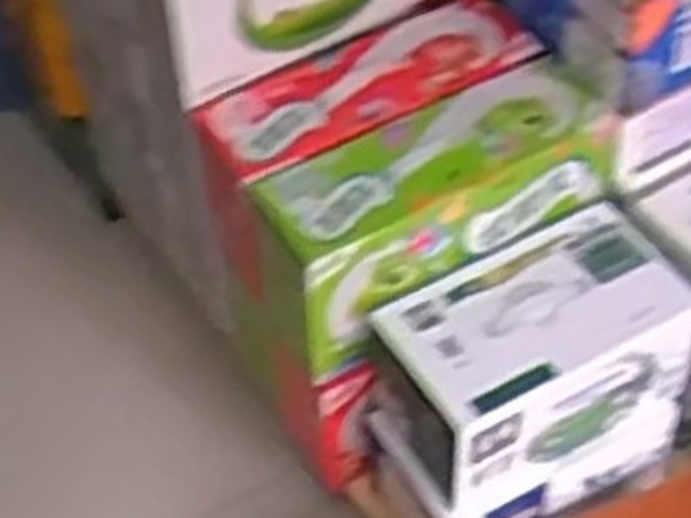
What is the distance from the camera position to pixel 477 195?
1324 millimetres

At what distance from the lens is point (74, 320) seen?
2.10 meters

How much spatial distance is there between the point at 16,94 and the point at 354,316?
96.5 centimetres

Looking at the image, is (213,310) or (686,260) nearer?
(686,260)

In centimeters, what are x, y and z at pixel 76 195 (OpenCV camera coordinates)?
(-43.0, -10.1, 212.7)

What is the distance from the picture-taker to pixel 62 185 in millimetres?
2125

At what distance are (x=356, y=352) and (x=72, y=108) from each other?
2.277 ft

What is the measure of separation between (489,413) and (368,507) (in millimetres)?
335

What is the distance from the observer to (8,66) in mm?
2073

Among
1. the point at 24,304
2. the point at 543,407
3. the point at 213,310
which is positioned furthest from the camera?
the point at 24,304

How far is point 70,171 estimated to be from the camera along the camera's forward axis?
2123 millimetres

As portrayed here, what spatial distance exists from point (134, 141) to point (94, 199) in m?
0.50

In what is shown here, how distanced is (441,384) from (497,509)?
17.1 centimetres

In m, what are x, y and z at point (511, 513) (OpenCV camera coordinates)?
(0.177, 0.272, 1.447)

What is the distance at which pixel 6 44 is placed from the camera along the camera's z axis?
80.66 inches

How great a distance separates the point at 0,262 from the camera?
2125mm

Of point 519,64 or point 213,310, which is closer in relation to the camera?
point 519,64

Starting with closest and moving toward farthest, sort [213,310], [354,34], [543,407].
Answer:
[543,407]
[354,34]
[213,310]

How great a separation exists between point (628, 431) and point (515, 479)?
15.1 centimetres

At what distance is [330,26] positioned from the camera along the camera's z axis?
1.45 metres

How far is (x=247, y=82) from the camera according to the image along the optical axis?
4.625 ft

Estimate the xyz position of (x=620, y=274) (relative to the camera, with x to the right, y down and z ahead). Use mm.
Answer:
(281, 16, 1388)

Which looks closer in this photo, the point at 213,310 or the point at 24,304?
the point at 213,310
